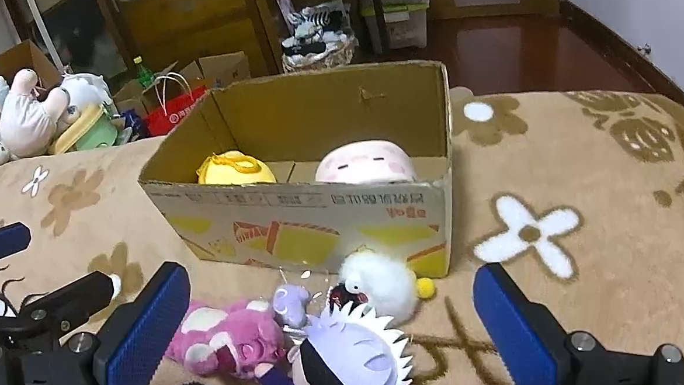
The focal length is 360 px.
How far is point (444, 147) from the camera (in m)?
0.348
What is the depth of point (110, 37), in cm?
146.8
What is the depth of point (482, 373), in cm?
19.5
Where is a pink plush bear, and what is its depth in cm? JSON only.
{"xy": [238, 337], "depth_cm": 20.9}
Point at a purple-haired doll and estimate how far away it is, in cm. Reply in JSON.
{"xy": [351, 368], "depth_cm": 18.5}
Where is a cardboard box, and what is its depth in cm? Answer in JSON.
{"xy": [290, 121], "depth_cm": 37.2}
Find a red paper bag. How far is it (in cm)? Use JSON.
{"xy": [163, 121], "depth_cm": 99.1}
